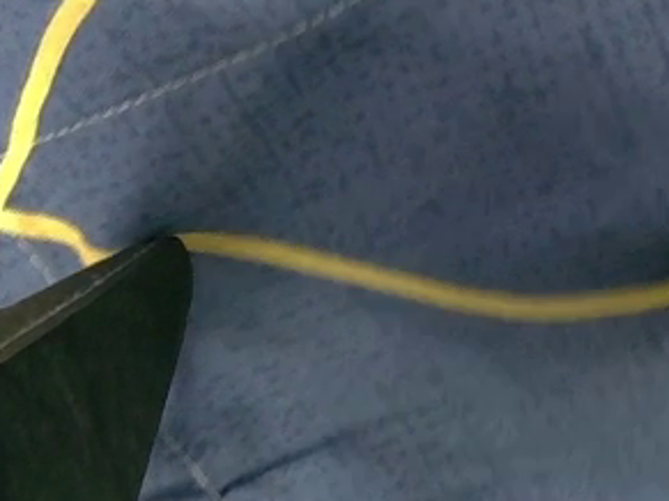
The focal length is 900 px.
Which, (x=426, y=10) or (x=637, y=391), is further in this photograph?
(x=637, y=391)

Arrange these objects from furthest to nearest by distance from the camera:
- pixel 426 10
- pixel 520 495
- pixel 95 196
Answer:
pixel 520 495 > pixel 95 196 > pixel 426 10

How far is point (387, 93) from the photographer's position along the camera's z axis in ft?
0.444

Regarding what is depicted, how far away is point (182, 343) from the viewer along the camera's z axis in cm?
16.1

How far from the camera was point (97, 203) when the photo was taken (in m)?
0.150

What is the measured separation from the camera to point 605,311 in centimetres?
14.9

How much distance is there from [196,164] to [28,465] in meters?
0.054

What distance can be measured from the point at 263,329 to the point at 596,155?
0.207 ft

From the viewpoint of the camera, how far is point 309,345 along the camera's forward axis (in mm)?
159

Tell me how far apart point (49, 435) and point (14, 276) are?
0.188 feet

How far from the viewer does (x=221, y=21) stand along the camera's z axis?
0.437ft

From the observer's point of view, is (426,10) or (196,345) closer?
(426,10)

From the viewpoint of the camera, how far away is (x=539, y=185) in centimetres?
14.0

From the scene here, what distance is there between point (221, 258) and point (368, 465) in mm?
49

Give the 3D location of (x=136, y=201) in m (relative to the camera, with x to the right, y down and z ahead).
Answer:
(-0.031, -0.008, 0.149)

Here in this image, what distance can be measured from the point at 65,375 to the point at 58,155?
4.6 cm

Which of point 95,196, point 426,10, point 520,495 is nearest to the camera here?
point 426,10

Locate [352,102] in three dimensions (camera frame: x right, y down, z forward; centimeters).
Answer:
(0.3, -2.3, 13.7)

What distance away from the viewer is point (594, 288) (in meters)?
0.148

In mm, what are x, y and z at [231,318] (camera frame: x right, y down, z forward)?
(-17, 11, 157)

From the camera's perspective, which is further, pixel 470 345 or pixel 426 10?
pixel 470 345

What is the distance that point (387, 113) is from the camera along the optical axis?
137 mm

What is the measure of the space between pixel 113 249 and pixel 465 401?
6.5cm
